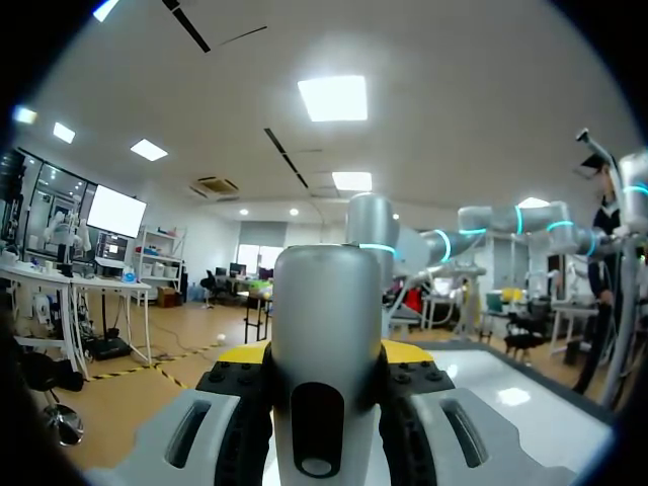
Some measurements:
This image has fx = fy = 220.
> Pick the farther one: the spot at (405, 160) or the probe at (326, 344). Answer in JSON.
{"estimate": "spot at (405, 160)"}
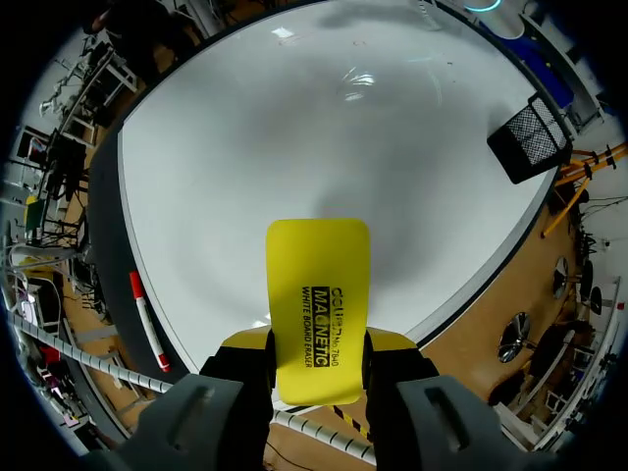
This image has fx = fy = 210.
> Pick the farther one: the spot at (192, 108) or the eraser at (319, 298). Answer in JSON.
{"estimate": "spot at (192, 108)"}
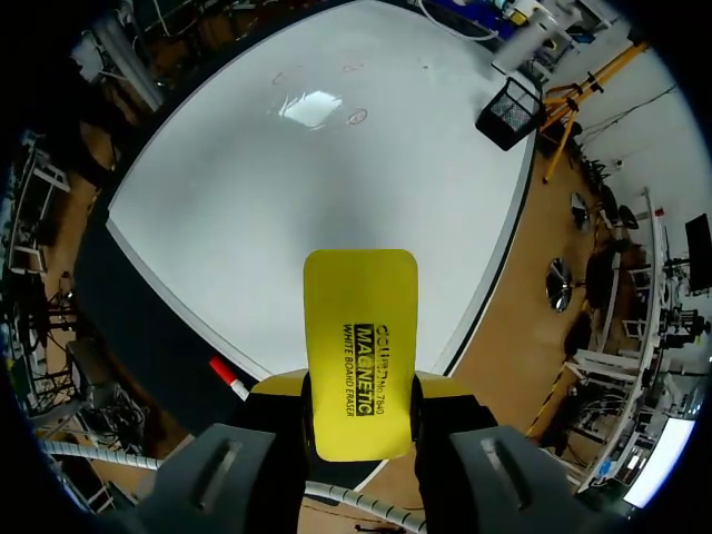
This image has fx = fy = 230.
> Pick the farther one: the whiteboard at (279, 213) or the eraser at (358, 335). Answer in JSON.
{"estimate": "whiteboard"}
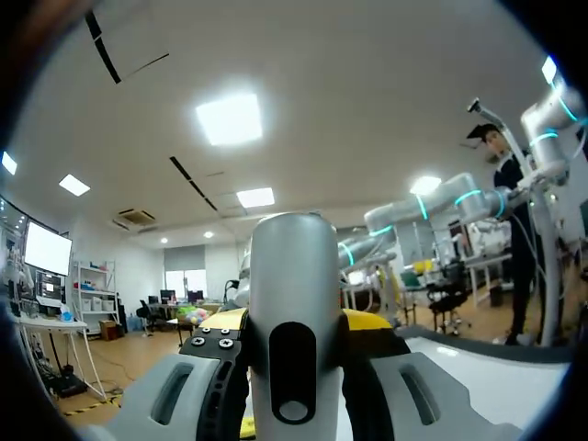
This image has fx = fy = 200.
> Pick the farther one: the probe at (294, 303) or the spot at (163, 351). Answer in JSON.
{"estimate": "spot at (163, 351)"}
